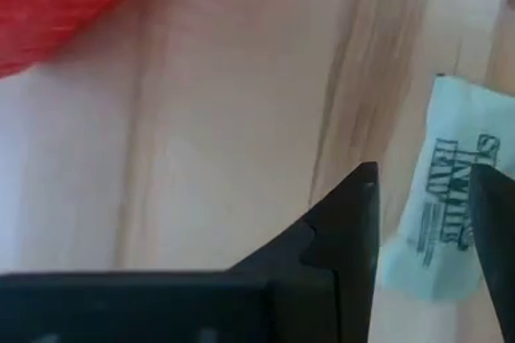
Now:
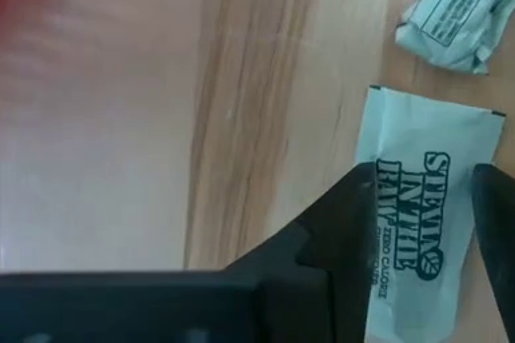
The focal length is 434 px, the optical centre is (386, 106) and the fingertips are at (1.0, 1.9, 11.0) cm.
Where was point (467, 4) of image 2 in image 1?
out of view
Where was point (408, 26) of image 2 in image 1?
out of view
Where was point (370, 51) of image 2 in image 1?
[487, 10]
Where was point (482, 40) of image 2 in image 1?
out of view
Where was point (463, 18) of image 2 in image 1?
out of view
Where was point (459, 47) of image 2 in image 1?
out of view
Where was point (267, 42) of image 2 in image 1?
out of view
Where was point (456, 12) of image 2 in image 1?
out of view
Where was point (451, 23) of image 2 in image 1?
out of view
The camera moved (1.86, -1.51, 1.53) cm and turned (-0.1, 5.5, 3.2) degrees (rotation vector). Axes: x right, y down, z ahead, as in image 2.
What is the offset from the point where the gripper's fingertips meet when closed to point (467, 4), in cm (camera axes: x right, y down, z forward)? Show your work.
In image 1: out of view, so can't triangulate
Depth ≈ 9.5 cm
Right of the camera = (x - centre x) × depth / focal length = (467 - 386) × 9.5 / 434 = 1.8 cm
Down from the camera = (y - centre y) × depth / focal length = (4 - 106) × 9.5 / 434 = -2.2 cm
Offset = (right, down, depth) - fingertips = (1.8, -2.2, 9.5) - (1.0, 1.9, 11.0) = (0.8, -4.1, -1.5) cm
Between the fingers? no
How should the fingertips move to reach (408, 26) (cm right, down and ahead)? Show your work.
In image 1: out of view, so can't triangulate
Depth ≈ 9.9 cm
Right of the camera = (x - centre x) × depth / focal length = (408 - 386) × 9.9 / 434 = 0.5 cm
Down from the camera = (y - centre y) × depth / focal length = (26 - 106) × 9.9 / 434 = -1.8 cm
Offset = (right, down, depth) - fingertips = (0.5, -1.8, 9.9) - (1.0, 1.9, 11.0) = (-0.5, -3.7, -1.1) cm
Between the fingers? no
